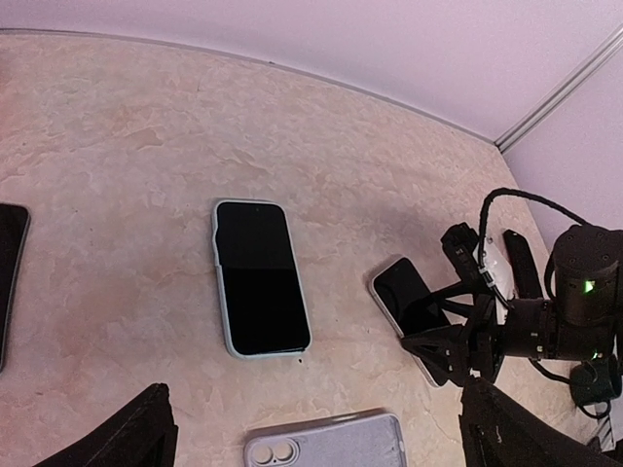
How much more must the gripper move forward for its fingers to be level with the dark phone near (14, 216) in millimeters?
142

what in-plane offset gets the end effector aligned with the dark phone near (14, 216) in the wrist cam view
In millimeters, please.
259 to the left; 5 up

